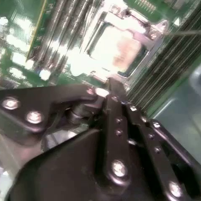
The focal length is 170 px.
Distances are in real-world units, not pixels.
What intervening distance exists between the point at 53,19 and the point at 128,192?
168 mm

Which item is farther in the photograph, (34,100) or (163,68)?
(163,68)

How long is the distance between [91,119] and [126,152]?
1.83 inches

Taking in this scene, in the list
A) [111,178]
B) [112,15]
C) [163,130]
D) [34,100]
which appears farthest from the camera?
[112,15]

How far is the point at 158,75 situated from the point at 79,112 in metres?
0.126

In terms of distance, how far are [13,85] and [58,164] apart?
7.53 inches

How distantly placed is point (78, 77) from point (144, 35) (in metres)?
0.091

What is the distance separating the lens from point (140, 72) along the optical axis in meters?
0.200

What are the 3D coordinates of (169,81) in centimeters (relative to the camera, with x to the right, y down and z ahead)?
(8.4, -2.3, 20.3)

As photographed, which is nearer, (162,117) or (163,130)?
(163,130)

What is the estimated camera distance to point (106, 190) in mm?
61

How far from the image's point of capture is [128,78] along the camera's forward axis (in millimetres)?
204

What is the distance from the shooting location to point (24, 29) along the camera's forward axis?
7.06 inches

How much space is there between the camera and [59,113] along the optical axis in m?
0.103

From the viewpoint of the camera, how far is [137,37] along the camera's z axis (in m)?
0.173

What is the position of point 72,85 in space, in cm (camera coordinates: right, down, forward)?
(-1.9, -1.0, 11.1)

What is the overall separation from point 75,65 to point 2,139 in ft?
0.470

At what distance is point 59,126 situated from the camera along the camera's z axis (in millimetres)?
106

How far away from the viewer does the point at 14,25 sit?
0.177m

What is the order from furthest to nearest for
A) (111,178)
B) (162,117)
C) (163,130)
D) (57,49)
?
(162,117) > (57,49) > (163,130) > (111,178)

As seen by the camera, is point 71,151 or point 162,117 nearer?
point 71,151

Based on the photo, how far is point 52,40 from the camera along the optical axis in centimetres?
17.8

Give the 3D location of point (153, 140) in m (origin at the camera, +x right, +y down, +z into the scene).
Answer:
(0.030, 0.023, 0.095)
